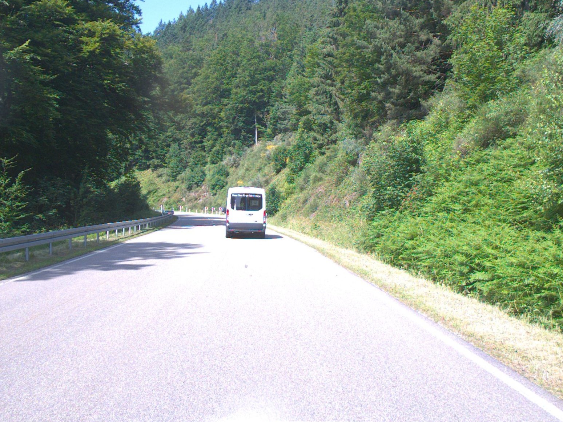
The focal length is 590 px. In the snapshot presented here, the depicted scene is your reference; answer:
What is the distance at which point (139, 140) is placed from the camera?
48.2 m

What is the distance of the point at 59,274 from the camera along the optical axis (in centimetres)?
1364

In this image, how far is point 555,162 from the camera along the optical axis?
12457mm

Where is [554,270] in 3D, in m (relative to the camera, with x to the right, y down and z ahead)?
(4.43, 0.93, 9.59)

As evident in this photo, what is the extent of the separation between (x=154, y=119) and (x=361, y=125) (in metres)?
20.1

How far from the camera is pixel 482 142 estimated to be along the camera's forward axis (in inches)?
855

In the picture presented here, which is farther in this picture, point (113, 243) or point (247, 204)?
point (247, 204)

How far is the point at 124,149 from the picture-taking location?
45214mm

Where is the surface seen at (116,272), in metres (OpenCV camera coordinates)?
(-3.87, 1.39, 13.76)

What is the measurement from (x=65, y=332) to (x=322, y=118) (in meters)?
61.5

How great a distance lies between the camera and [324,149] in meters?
66.9

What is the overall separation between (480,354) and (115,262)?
1228 centimetres

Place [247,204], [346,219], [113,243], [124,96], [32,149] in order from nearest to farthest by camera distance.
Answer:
[113,243] → [247,204] → [346,219] → [32,149] → [124,96]

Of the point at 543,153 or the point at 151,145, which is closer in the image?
the point at 543,153

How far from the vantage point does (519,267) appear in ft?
35.0

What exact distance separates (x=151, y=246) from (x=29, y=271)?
8.18 metres

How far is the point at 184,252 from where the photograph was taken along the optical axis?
64.7 ft

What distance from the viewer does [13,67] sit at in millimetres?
28778

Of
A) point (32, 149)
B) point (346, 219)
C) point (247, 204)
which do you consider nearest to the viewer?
point (247, 204)

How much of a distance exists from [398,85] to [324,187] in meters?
14.0

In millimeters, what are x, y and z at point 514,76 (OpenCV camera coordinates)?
(12263, -6726, 30966)

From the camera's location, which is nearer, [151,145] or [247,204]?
[247,204]

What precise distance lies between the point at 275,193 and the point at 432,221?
49.6 m
